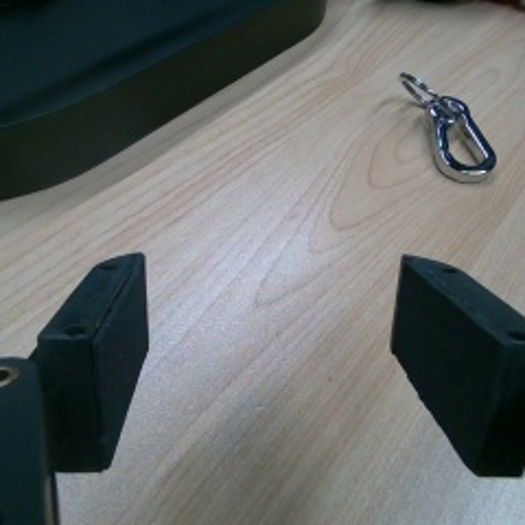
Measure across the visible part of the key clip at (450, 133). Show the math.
Real size ≈ 5.1 cm
Endpoints: (417, 78), (478, 180)
Size in pixels = sqrt((478 - 417)^2 + (180 - 78)^2) = 119 px
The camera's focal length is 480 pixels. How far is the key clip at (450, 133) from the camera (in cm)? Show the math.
Distance from the camera = focal length * real size / size in pixels = 480 * 5.1 / 119 = 20.6 cm
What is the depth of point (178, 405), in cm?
13.4
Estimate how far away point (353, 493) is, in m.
0.12
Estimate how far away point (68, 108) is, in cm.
17.1
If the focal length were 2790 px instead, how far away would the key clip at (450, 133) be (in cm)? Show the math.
Distance from the camera = focal length * real size / size in pixels = 2790 * 5.1 / 119 = 119.6 cm
